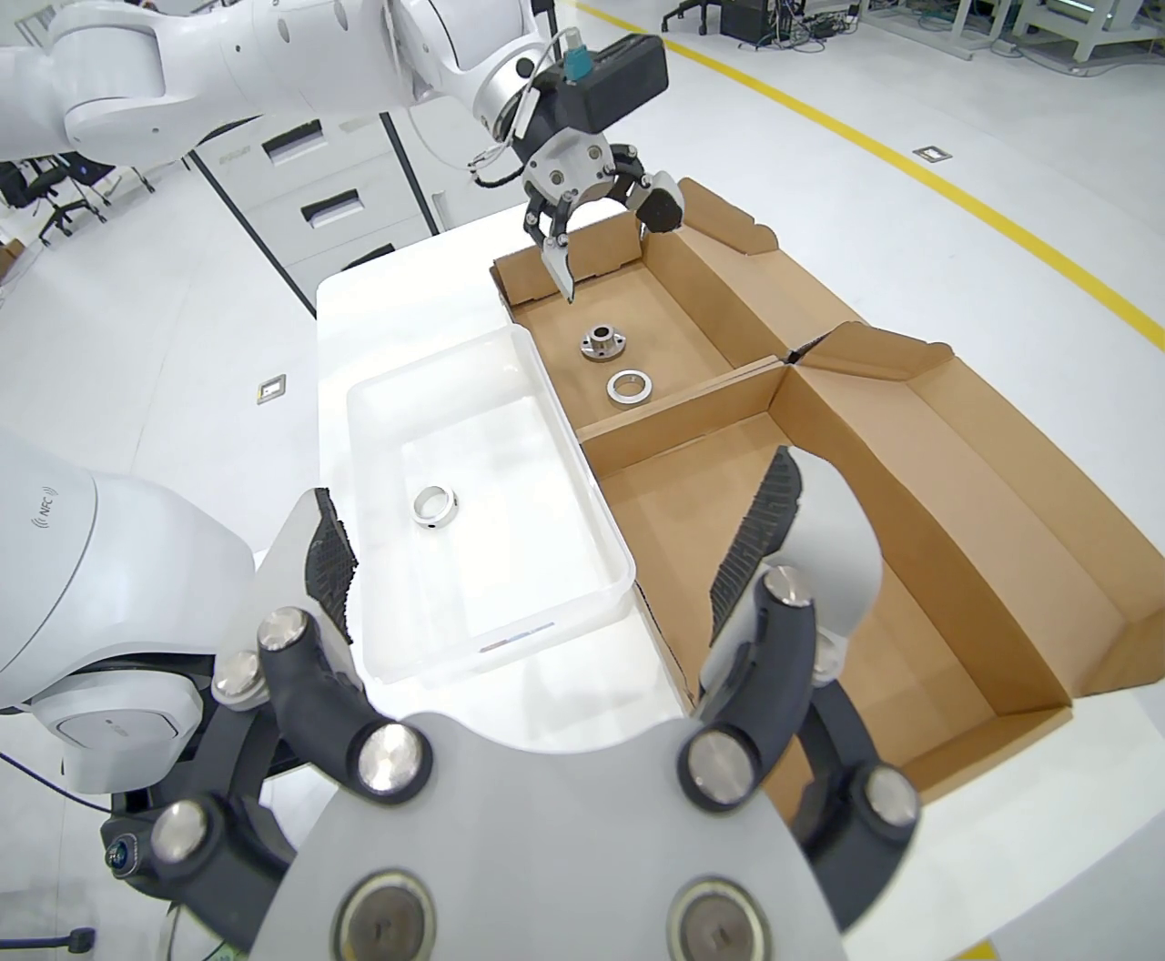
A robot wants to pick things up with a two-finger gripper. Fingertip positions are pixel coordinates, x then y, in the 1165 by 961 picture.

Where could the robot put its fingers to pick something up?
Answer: [[591, 372], [613, 323]]

